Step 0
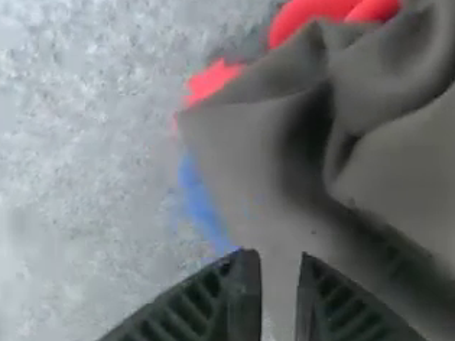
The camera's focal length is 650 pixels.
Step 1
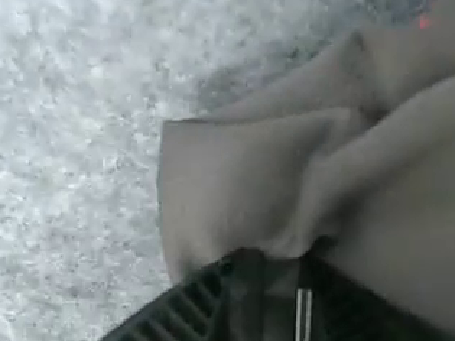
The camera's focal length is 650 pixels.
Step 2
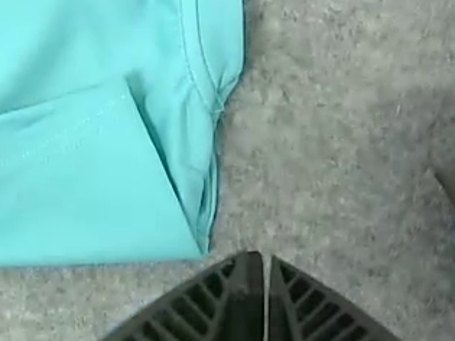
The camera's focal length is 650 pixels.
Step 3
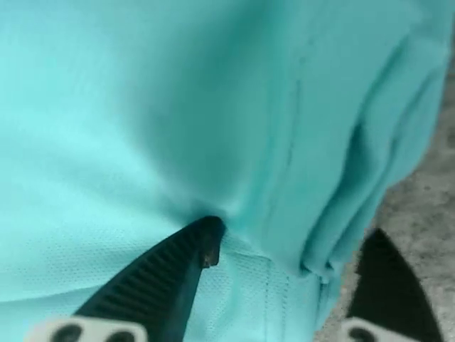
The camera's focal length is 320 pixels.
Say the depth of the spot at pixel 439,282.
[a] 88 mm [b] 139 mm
[b] 139 mm
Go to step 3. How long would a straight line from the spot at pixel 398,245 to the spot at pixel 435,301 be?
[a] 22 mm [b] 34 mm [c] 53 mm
[c] 53 mm
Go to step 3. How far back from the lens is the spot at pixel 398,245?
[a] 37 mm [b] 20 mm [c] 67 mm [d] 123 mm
[d] 123 mm
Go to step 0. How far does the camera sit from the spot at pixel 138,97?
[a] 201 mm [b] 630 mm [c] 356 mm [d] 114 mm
[a] 201 mm
